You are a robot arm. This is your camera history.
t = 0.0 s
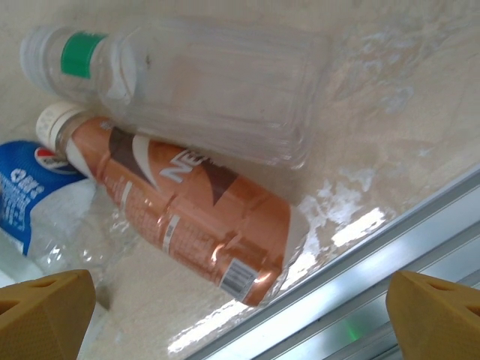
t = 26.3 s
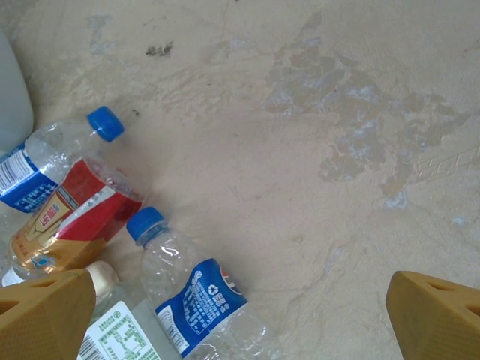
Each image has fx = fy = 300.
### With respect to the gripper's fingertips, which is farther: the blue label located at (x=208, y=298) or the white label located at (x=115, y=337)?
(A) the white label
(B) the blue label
A

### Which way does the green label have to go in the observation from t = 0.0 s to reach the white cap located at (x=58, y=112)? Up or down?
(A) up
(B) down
B

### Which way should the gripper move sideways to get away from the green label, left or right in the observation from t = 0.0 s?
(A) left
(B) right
B

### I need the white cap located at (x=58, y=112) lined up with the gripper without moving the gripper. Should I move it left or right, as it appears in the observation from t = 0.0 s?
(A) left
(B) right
B

